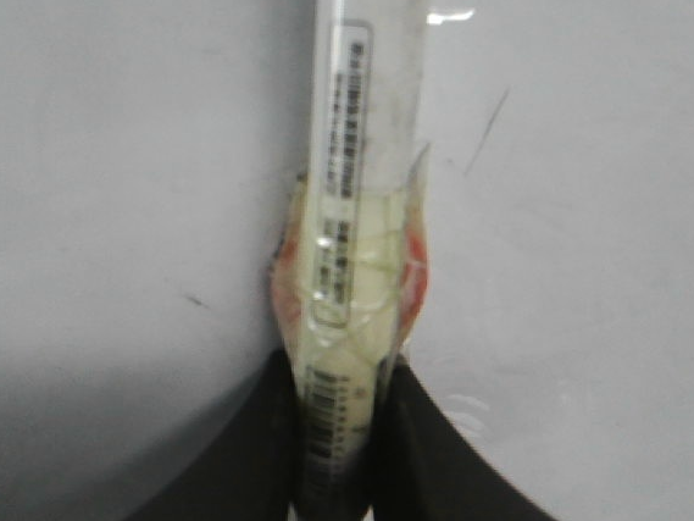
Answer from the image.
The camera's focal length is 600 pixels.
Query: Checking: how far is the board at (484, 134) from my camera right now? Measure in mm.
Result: 112 mm
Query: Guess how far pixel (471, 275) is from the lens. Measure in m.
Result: 0.123 m
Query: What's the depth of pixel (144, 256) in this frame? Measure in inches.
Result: 4.3 in
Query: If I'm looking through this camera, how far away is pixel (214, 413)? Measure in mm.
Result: 123 mm
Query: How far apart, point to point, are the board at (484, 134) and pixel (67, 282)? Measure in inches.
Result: 3.2 in
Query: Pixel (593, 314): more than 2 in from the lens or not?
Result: yes
